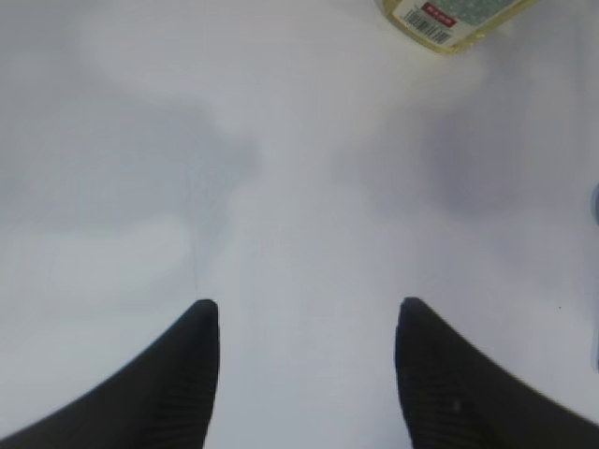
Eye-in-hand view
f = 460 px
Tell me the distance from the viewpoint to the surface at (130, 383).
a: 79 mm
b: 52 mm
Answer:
a
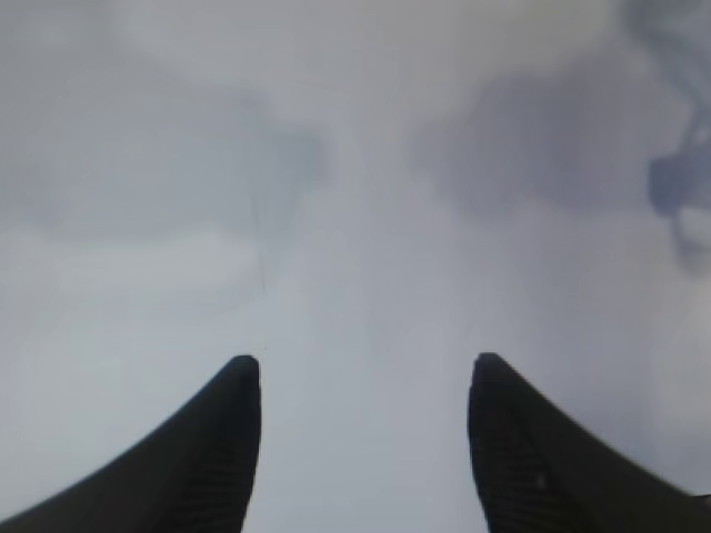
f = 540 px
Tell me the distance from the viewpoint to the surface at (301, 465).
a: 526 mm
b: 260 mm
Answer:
b
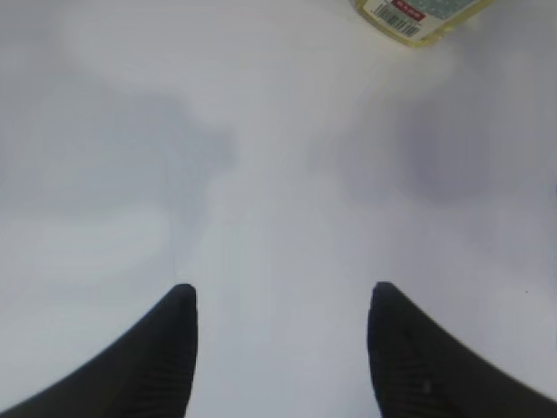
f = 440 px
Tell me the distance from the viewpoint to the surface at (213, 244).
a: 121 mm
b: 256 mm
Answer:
b
